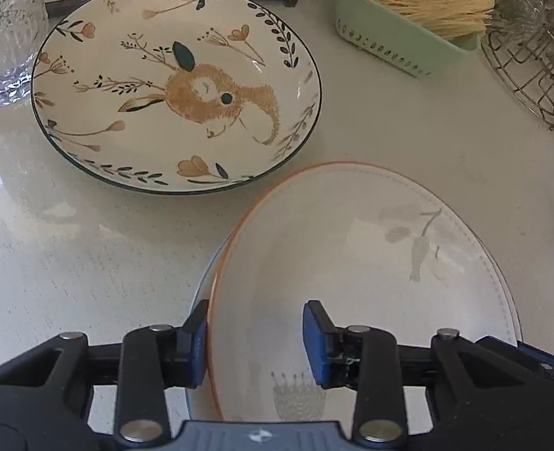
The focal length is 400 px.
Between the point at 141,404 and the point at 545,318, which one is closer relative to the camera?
the point at 141,404

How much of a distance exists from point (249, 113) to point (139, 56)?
8.8 cm

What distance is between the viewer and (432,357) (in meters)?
0.094

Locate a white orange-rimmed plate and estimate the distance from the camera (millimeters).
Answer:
[361,266], 218 millimeters

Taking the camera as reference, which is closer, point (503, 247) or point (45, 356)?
point (45, 356)

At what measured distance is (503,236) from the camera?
11.65 inches

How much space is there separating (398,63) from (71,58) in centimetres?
26.4

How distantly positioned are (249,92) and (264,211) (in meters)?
0.118

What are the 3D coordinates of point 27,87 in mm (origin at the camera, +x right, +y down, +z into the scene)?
(-163, -91, 220)

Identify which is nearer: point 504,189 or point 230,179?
point 230,179

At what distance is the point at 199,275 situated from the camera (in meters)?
0.214

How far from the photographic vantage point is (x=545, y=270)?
29.9 centimetres

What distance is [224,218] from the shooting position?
23.2 centimetres

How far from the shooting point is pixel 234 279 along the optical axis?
170mm

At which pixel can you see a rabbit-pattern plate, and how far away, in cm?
(176, 87), 24.9 cm

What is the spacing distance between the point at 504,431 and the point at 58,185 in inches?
9.15

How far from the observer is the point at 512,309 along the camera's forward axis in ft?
0.695

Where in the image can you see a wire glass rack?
(550, 54)

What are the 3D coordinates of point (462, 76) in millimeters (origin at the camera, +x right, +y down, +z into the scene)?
(194, -152, 370)

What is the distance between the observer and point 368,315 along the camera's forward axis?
0.215 metres
